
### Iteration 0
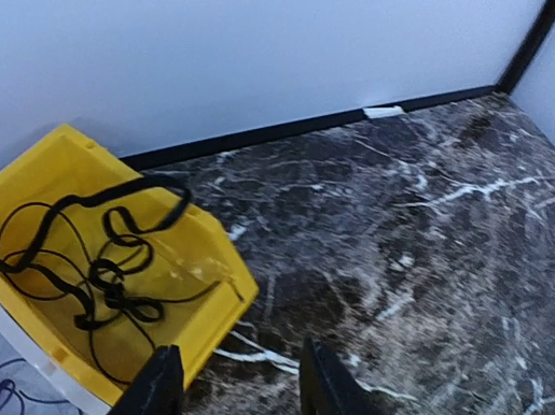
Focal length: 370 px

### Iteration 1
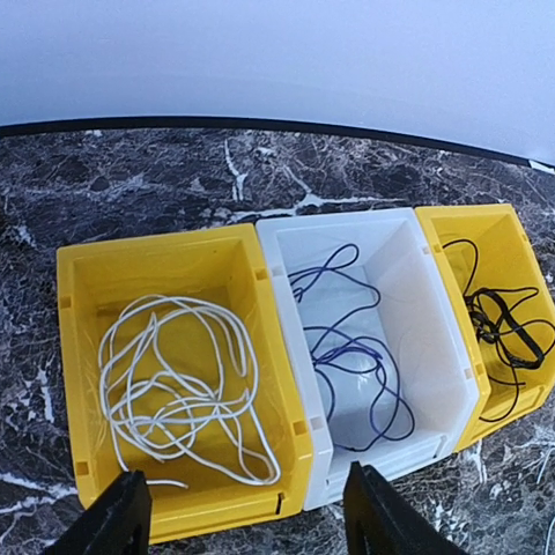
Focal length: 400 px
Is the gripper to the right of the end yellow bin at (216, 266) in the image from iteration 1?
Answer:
yes
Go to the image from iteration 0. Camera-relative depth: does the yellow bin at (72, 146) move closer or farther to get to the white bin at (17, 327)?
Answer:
closer
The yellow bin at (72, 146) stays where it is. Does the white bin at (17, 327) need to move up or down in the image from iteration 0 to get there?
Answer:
up
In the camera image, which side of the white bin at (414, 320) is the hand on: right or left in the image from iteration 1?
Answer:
left
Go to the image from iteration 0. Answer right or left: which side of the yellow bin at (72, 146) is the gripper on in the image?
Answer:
right
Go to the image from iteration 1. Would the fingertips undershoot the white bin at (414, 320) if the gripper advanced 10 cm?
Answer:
yes
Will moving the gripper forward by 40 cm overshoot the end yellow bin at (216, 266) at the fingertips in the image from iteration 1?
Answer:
yes
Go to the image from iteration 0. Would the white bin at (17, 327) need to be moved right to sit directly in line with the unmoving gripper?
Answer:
yes
